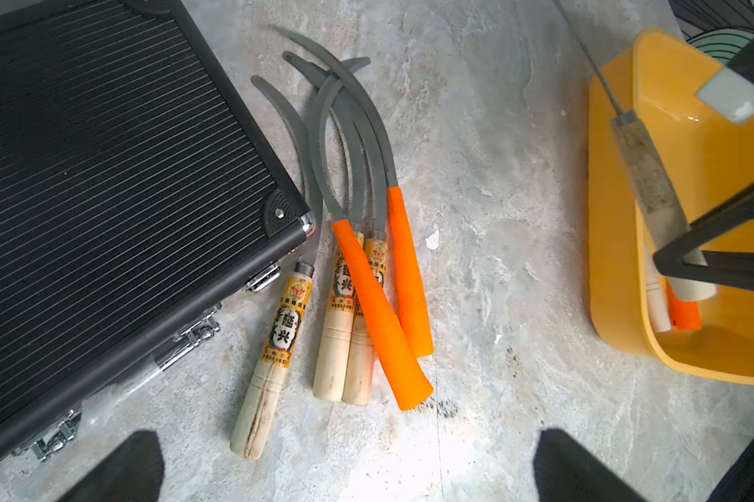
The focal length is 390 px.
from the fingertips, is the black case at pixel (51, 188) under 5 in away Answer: No
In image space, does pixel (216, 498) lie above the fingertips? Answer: No
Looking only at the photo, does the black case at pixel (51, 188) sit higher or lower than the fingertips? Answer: Higher
